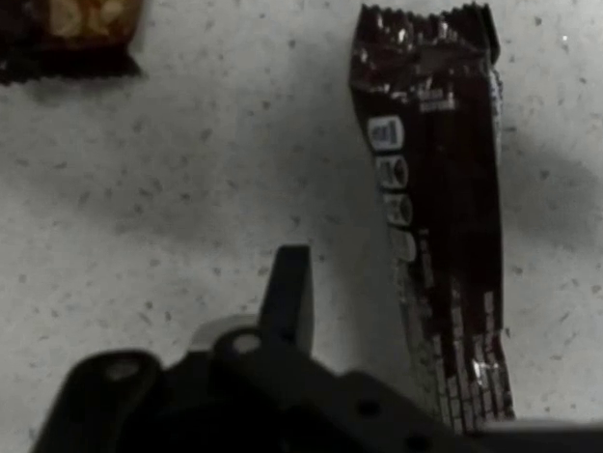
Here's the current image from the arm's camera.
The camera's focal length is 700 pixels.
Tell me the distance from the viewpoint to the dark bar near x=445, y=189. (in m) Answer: 0.147 m
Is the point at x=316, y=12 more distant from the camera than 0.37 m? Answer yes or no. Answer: no
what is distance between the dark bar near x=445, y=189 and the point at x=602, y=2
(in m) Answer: 0.060 m
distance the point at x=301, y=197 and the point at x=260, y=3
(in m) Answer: 0.049 m
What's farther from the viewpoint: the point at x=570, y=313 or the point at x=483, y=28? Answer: the point at x=570, y=313
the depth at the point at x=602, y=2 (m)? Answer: 0.157 m
